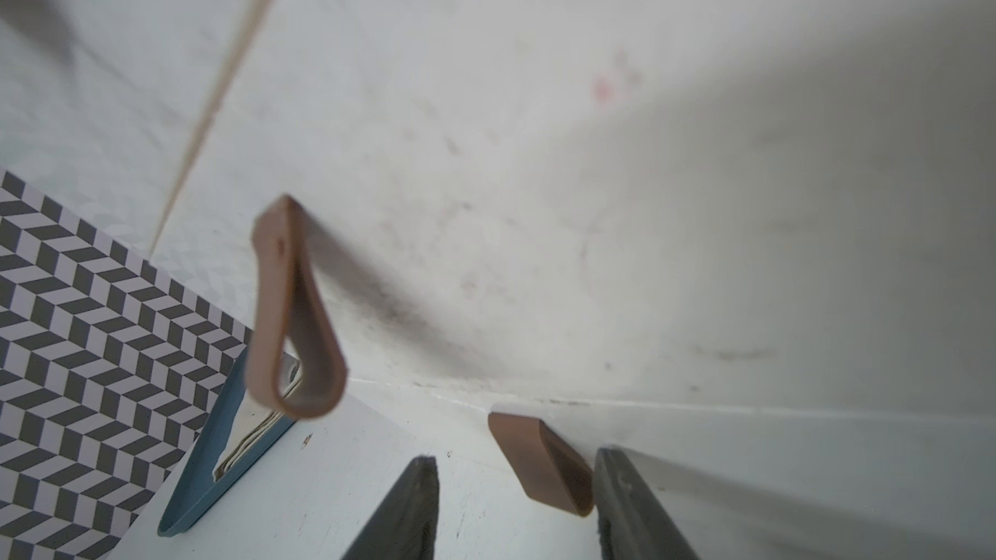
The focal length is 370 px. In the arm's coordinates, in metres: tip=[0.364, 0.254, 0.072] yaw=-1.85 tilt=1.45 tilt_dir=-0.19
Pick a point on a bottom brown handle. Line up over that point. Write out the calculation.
Bottom brown handle: at (543, 464)
Where the gripper would land: (493, 464)
Gap right in the picture ≈ 0.007 m
Gap up in the picture ≈ 0.003 m
Picture right, in the arm's axes = (cos(yaw), sin(yaw)) = (cos(-1.85), sin(-1.85)) = (-0.276, -0.961)
Picture up, in the arm's axes = (-sin(yaw), cos(yaw)) = (0.961, -0.276)
Move = gap right × picture right + gap up × picture up = 0.007 × (-0.276, -0.961) + 0.003 × (0.961, -0.276) = (0.001, -0.008) m
Goal = tip + move = (0.364, 0.254) + (0.001, -0.008) = (0.365, 0.246) m
Distance to move = √(0.001² + (-0.008)²) = 0.008 m
Lined up already (within 0.02 m)? 0.008 < 0.02, so yes
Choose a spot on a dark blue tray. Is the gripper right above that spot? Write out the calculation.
Dark blue tray: at (202, 475)
Where the gripper would land: (493, 464)
Gap right in the picture ≈ -0.398 m
Gap up in the picture ≈ 0.132 m (measured in the arm's xy plane; from this camera angle, the point appears below the landing spot)
Picture right, in the arm's axes = (cos(yaw), sin(yaw)) = (cos(-1.85), sin(-1.85)) = (-0.276, -0.961)
Picture up, in the arm's axes = (-sin(yaw), cos(yaw)) = (0.961, -0.276)
Move = gap right × picture right + gap up × picture up = -0.398 × (-0.276, -0.961) + 0.132 × (0.961, -0.276) = (0.237, 0.346) m
Goal = tip + move = (0.364, 0.254) + (0.237, 0.346) = (0.601, 0.600) m
Distance to move = √(0.237² + 0.346²) = 0.419 m
Lined up (within 0.02 m)? 0.419 ≥ 0.02, so no
